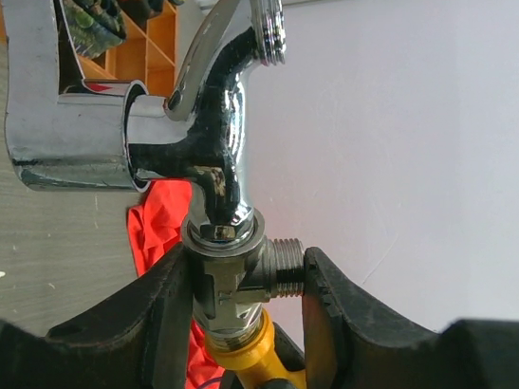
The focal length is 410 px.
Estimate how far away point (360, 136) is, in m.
0.81
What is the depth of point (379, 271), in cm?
78.2
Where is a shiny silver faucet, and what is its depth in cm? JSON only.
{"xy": [98, 135], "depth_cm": 9.9}
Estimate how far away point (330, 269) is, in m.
0.12
